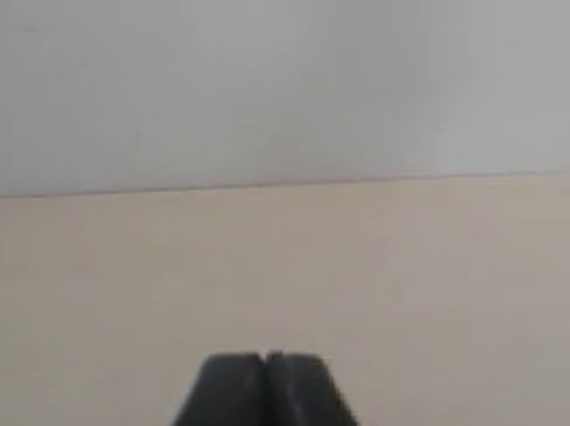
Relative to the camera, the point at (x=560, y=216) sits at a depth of 0.806m.
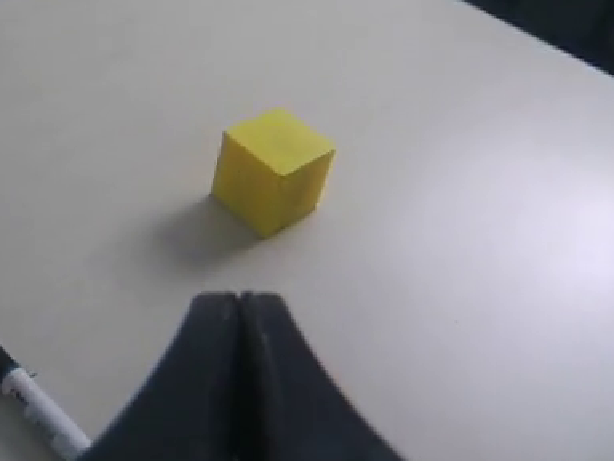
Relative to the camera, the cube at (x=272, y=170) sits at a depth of 0.533m.
